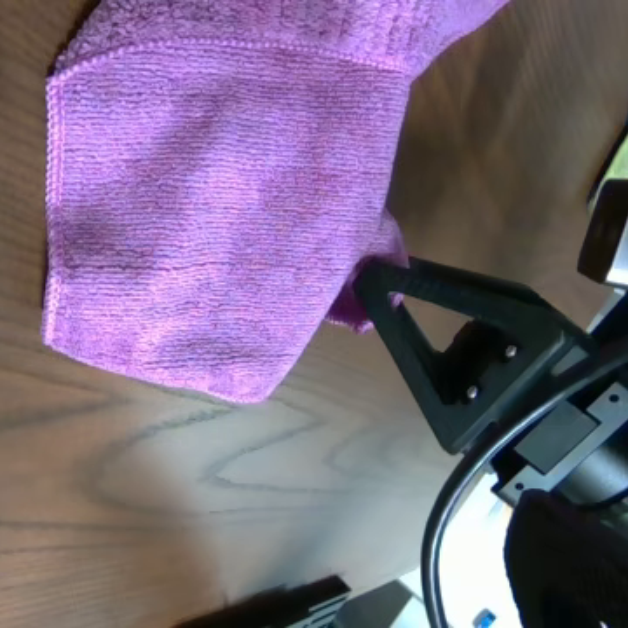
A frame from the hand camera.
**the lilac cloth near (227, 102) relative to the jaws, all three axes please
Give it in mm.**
left by 5 / up by 52 / forward by 142

